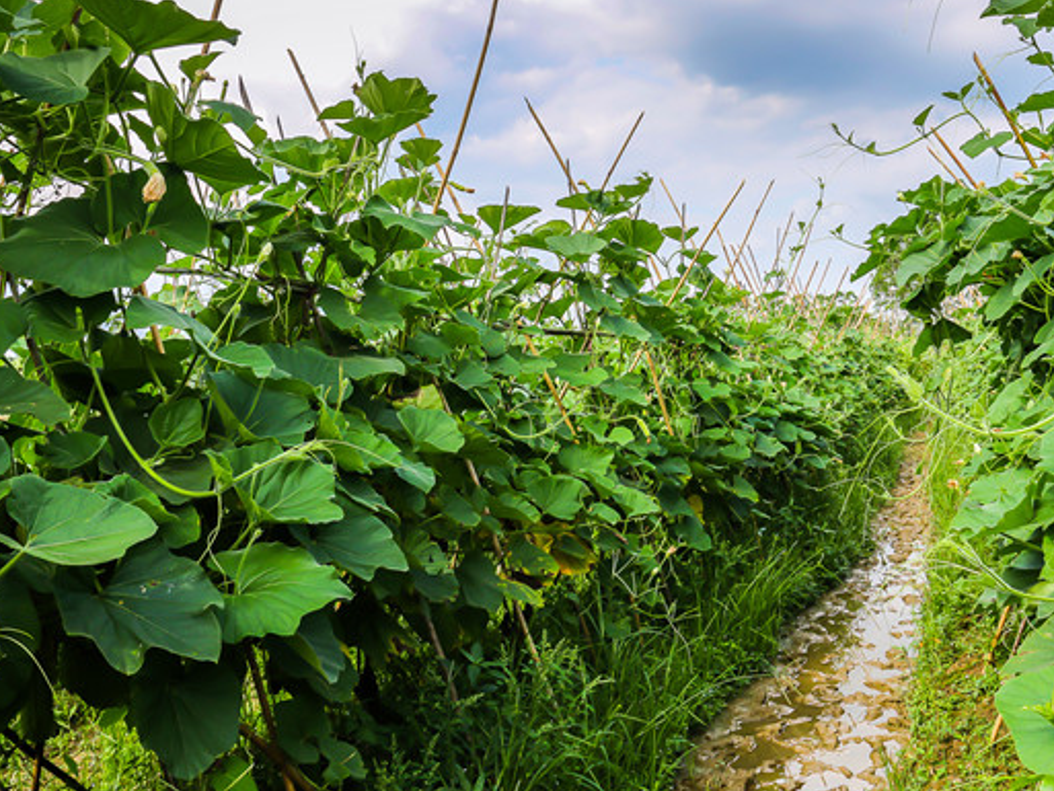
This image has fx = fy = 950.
For the broad leaf at pixel x=74, y=251 versus the bamboo stake at pixel x=1005, y=111, closer to the camera is the broad leaf.
